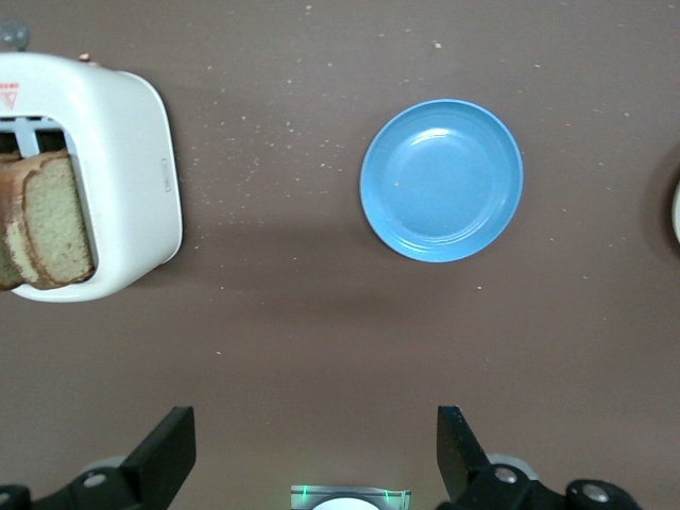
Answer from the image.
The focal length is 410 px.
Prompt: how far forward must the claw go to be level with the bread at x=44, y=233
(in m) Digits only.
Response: 0.163

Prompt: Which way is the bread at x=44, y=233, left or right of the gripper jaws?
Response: left

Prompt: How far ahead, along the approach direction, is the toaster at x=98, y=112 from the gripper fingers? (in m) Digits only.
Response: 0.205

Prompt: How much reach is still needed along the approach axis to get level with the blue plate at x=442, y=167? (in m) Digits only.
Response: 0.362

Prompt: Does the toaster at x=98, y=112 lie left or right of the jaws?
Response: left

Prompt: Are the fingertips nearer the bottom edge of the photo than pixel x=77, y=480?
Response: no

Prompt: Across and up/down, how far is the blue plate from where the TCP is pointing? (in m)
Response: 0.133 right, then 0.146 up

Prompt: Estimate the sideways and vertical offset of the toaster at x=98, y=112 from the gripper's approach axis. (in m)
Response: 0.203 left, then 0.173 up

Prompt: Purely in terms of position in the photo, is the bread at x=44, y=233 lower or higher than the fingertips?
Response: higher

